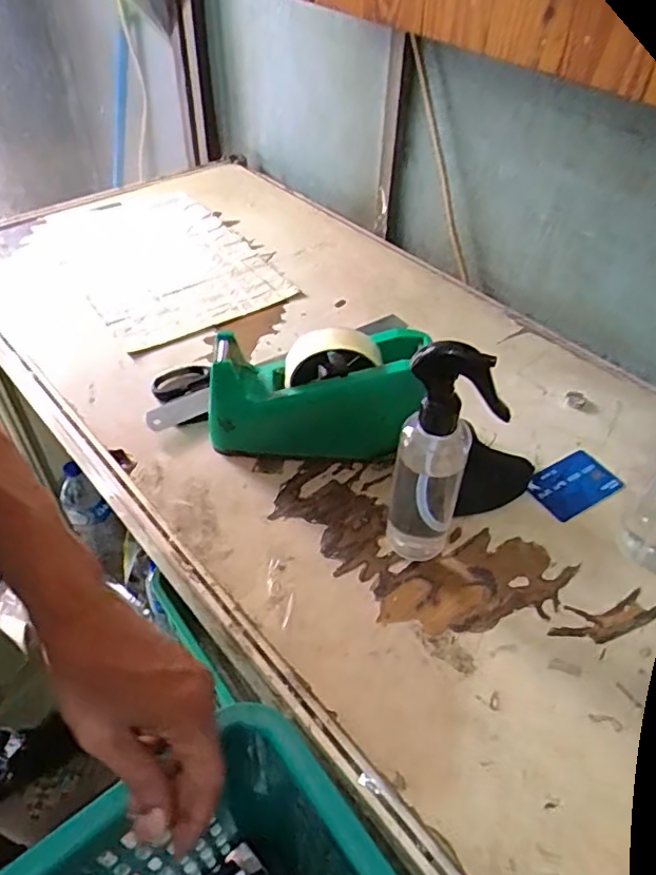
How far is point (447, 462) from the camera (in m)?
0.399
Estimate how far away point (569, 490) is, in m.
0.538
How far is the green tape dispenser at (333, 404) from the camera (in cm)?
53.2
